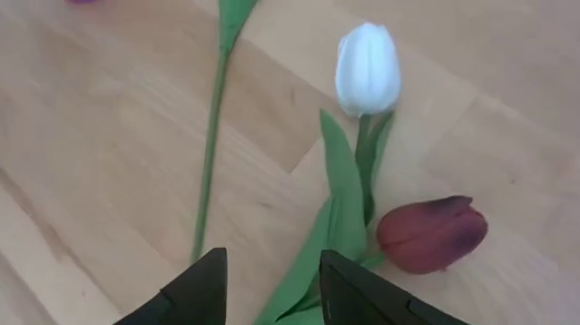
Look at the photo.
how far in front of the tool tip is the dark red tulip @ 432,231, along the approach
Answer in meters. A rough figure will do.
0.05

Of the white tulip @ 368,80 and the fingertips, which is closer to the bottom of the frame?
The fingertips.

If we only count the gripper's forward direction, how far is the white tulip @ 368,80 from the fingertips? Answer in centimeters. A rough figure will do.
8

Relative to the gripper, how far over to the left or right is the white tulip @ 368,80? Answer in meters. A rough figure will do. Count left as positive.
-0.05

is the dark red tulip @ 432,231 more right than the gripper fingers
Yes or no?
Yes.

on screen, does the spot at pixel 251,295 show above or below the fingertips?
Below.

